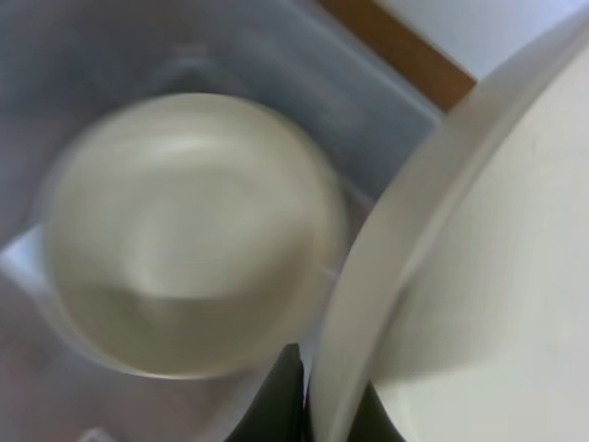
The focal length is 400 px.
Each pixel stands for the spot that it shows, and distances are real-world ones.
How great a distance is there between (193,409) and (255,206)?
16.8cm

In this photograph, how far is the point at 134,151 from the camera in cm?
33.3

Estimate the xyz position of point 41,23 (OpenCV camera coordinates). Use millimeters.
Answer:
(-240, -187, 382)

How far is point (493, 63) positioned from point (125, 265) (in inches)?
15.89

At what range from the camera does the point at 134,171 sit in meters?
0.337

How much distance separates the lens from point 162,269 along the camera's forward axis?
331 millimetres

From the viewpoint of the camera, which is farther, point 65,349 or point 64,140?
point 64,140

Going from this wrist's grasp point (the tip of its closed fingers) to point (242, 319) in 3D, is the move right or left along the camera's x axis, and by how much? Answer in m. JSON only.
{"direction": "left", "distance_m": 0.044}

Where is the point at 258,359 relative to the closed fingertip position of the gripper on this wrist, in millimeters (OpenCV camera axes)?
(-30, 71, 209)

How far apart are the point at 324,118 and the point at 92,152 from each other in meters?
0.210

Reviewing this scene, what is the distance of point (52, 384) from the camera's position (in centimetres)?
30.3

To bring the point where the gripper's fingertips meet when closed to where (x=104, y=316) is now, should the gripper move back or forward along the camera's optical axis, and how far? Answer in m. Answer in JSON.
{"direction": "forward", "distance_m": 0.194}

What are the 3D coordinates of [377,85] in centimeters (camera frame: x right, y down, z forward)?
(8.8, -14.3, 41.5)

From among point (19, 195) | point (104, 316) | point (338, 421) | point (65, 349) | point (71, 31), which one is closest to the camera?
point (338, 421)

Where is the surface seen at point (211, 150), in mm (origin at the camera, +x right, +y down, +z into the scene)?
(-71, -61, 347)

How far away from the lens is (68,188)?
31.0cm

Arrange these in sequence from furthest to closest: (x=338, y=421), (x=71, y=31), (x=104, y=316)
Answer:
(x=71, y=31) → (x=104, y=316) → (x=338, y=421)

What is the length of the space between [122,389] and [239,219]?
0.526 ft

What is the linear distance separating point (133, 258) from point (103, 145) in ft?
0.306

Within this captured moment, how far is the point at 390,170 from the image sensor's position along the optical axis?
390 mm

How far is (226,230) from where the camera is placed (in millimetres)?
343

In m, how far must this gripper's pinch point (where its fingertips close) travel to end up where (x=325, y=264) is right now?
0.228

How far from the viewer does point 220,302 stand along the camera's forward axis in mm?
322

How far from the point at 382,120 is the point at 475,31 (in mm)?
128

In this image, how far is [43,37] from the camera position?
37.9 centimetres

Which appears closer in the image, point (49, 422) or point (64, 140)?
point (49, 422)

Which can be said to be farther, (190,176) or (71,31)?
(71,31)
